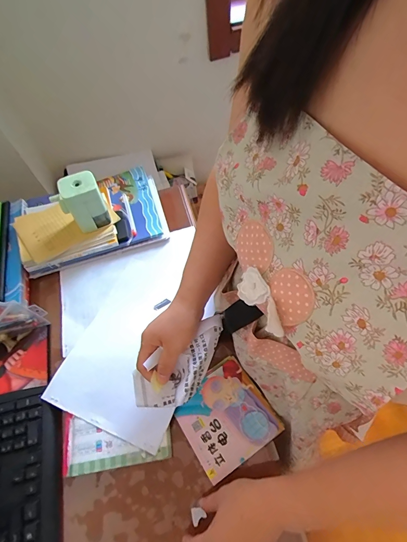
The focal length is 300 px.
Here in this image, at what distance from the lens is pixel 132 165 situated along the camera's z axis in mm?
1288

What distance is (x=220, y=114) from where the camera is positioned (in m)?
1.147

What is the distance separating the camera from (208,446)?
1.476ft

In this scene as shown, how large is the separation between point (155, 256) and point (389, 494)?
0.511 metres

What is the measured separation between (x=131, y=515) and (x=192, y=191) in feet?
3.179

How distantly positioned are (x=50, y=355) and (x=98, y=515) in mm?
268

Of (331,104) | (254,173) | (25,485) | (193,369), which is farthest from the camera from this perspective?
(25,485)

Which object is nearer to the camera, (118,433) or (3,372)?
(118,433)

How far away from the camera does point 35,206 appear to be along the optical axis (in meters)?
0.721

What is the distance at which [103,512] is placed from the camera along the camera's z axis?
0.432 metres

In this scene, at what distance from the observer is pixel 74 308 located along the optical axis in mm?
594

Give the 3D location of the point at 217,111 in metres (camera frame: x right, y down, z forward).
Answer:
(0.052, -0.606, 1.137)

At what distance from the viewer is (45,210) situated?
0.695 m

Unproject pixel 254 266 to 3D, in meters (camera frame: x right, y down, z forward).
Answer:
(0.046, -0.004, 0.272)

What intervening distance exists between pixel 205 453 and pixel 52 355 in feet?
1.068

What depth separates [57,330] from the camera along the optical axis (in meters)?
0.582

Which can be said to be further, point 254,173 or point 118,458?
point 118,458

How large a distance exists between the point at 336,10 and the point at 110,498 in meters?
0.584

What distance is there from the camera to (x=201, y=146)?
3.746 feet

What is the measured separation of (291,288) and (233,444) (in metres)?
0.323

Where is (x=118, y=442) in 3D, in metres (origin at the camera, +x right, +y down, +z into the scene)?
(-0.129, 0.261, 0.455)

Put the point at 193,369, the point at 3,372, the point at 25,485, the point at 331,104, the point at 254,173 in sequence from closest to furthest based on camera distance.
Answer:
the point at 331,104 → the point at 254,173 → the point at 193,369 → the point at 25,485 → the point at 3,372
